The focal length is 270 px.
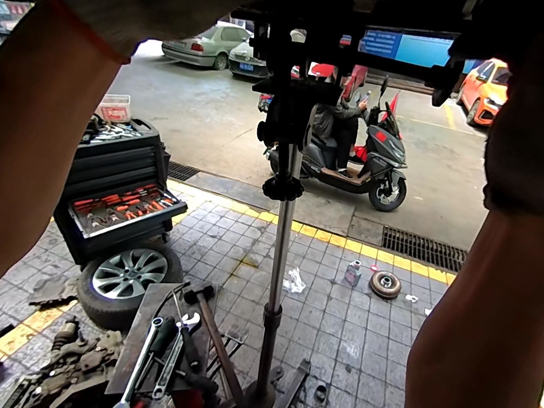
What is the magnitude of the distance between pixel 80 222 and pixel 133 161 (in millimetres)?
493

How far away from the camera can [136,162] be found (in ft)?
5.99

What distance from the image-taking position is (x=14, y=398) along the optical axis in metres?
1.10

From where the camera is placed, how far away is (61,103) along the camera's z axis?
7.69 inches

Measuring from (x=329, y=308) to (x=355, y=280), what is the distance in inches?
12.65

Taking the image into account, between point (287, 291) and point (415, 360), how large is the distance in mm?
1798

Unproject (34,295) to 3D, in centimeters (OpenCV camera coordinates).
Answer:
(-154.6, 60.6, 181.0)

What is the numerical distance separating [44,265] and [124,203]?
37.04 inches

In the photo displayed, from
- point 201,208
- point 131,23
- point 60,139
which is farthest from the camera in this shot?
point 201,208

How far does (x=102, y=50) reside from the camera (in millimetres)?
189

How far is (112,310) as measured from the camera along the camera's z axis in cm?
159.5

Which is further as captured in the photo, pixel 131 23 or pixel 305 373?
pixel 305 373

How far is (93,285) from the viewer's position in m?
1.68

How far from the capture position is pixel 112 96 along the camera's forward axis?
204.3 cm

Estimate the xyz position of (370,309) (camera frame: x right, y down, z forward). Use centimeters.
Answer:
(72.2, 78.0, 192.3)

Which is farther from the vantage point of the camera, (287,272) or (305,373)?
(287,272)

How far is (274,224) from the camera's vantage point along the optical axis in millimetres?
2676

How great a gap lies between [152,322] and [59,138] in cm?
78.1

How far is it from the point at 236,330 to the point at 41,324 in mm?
1228

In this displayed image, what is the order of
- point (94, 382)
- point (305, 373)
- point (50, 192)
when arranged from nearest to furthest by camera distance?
point (50, 192), point (94, 382), point (305, 373)

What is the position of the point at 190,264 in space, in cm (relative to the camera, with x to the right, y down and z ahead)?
(-65.4, 49.3, 220.1)

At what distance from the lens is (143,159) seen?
186.0 centimetres
